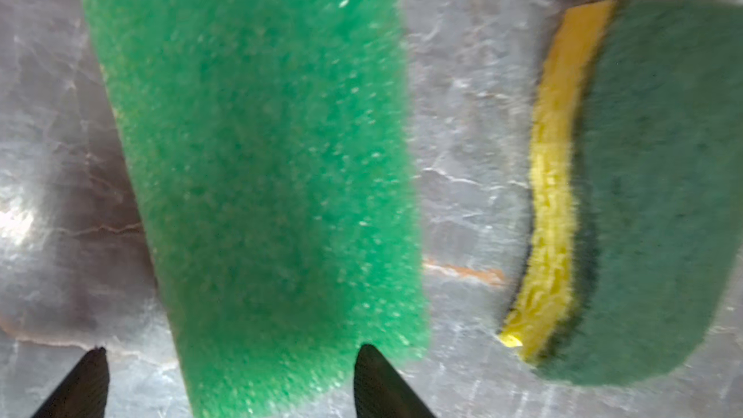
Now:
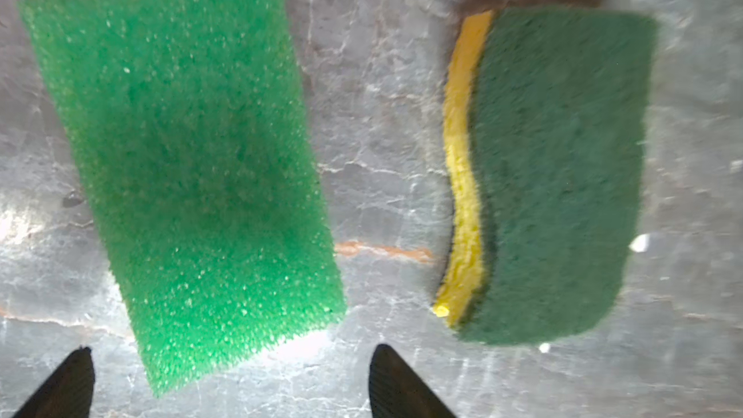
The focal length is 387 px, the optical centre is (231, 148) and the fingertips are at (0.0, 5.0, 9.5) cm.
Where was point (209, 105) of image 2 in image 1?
[297, 91]
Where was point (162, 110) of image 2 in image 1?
[240, 94]
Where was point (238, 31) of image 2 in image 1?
out of view
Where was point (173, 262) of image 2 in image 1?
[235, 282]
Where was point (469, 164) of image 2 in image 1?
[566, 177]
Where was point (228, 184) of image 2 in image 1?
[309, 190]
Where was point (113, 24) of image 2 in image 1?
out of view
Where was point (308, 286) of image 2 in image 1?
[389, 316]
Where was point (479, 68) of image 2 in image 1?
[595, 66]
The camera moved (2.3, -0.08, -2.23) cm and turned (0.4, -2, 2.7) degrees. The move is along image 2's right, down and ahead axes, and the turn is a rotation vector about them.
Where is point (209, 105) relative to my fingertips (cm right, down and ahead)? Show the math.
Match in image 1: (297, 91)
Lens distortion: small
Without the rotation = (297, 91) rotated by (-0.4, 2, -2.7) degrees = (308, 90)
Disparity in x = 308 − 209 = 99 px
Pixels from centre = 308 − 231 = 77 px
Depth = (focal length × move right − pixels from centre × move ahead) / disparity = (387 × 2.3 − 77 × (-2.23)) / 99 = (890.1 − (-171.71)) / 99 = 1061.81 / 99 = 10.7 cm
Right of the camera = (x − centre x) × depth / focal length = (209 − 231) × 10.7 / 387 = -0.6 cm
Down from the camera = (y − centre y) × depth / focal length = (105 − 148) × 10.7 / 387 = -1.2 cm
From the fingertips = (right, down, depth) − fingertips = (-0.6, -1.2, 10.7) − (0.0, 5.0, 9.5) = (-0.6, -6.2, 1.2) cm
Would the fingertips close on that exact spot? no
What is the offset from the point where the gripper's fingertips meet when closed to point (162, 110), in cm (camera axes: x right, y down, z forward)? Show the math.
Match in image 1: (240, 94)
Lens distortion: small
Without the rotation = (240, 94) rotated by (-0.4, 2, -2.7) degrees = (251, 96)
Disparity in x = 251 − 162 = 89 px
Pixels from centre = 251 − 231 = 20 px
Depth = (focal length × move right − pixels from centre × move ahead) / disparity = (387 × 2.3 − 20 × (-2.23)) / 89 = (890.1 − (-44.6)) / 89 = 934.7 / 89 = 10.5 cm
Right of the camera = (x − centre x) × depth / focal length = (162 − 231) × 10.5 / 387 = -1.9 cm
Down from the camera = (y − centre y) × depth / focal length = (110 − 148) × 10.5 / 387 = -1.0 cm
From the fingertips = (right, down, depth) − fingertips = (-1.9, -1.0, 10.5) − (0.0, 5.0, 9.5) = (-1.9, -6.0, 1.0) cm
Would the fingertips close on that exact spot? no
